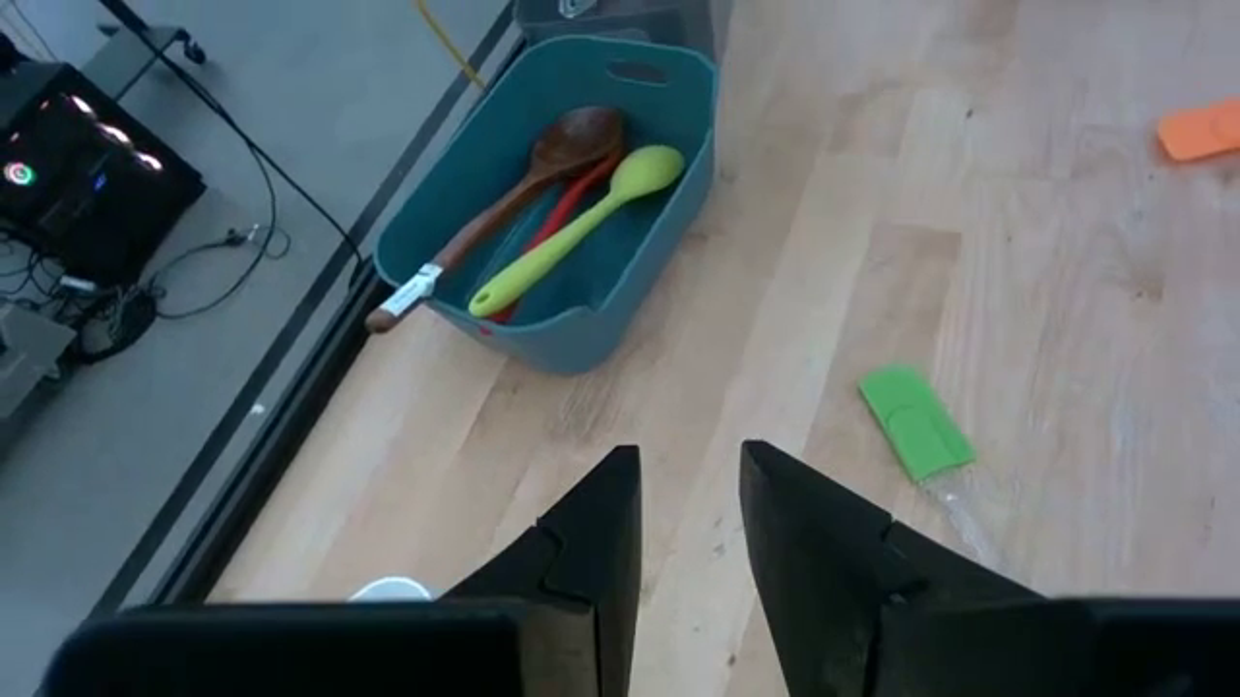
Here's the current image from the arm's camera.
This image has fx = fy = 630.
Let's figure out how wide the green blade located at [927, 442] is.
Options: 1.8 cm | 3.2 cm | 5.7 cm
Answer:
3.2 cm
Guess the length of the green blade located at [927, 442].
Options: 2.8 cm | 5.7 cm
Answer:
5.7 cm
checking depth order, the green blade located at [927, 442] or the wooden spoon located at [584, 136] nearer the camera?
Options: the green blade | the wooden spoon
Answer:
the green blade
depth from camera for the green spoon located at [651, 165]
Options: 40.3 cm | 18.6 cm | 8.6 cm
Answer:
40.3 cm
